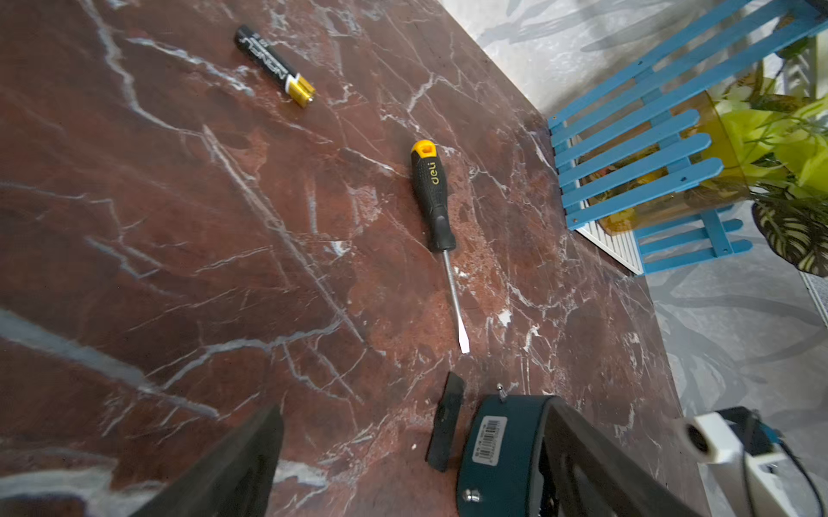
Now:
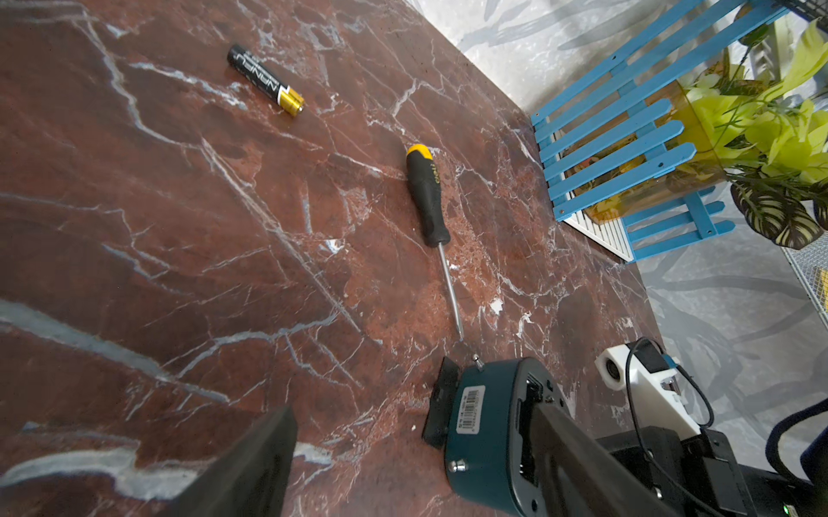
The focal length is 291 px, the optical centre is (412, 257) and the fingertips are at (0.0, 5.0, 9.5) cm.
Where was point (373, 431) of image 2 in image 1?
[372, 450]
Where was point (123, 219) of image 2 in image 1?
[111, 210]
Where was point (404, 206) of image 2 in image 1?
[415, 208]
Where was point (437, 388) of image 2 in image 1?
[442, 406]
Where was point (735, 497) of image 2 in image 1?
out of view
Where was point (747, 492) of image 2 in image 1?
out of view
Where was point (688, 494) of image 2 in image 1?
out of view
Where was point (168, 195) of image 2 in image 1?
[163, 186]
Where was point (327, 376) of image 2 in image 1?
[326, 390]
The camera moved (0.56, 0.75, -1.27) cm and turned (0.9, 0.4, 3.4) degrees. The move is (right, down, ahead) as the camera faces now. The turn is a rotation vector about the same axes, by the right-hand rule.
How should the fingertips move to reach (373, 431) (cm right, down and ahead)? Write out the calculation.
In image 1: (372, 450)
Lens distortion: small
Corrected for the turn = (372, 450) rotated by (-0.9, -0.4, -3.4) degrees = (381, 459)
Disparity in y = 459 − 431 = 28 px
Pixels from centre = 459 − 257 = 202 px
Depth = (focal length × move down − pixels from centre × move ahead) / disparity = (291 × 0.75 − 202 × (-1.27)) / 28 = (218.25 − (-256.54)) / 28 = 474.79 / 28 = 17.0 cm
Right of the camera ≈ -2.3 cm
Down from the camera ≈ 9.6 cm
From the fingertips = (right, down, depth) − fingertips = (-2.3, 9.6, 17.0) − (0.0, 5.0, 9.5) = (-2.3, 4.6, 7.5) cm
Between the fingers? no
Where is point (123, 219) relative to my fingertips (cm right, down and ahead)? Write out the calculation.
In image 1: (111, 210)
Lens distortion: small
Corrected for the turn = (111, 210) rotated by (-0.9, -0.4, -3.4) degrees = (105, 232)
Disparity in x = 105 − 123 = -18 px
Pixels from centre = 105 − 412 = -307 px
Depth = (focal length × move right − pixels from centre × move ahead) / disparity = (291 × 0.56 − (-307) × (-1.27)) / (-18) = (162.96 − 389.89) / (-18) = -226.93 / (-18) = 12.6 cm
Right of the camera ≈ -12.6 cm
Down from the camera ≈ -1.5 cm
From the fingertips = (right, down, depth) − fingertips = (-12.6, -1.5, 12.6) − (0.0, 5.0, 9.5) = (-12.6, -6.5, 3.1) cm
Between the fingers? no
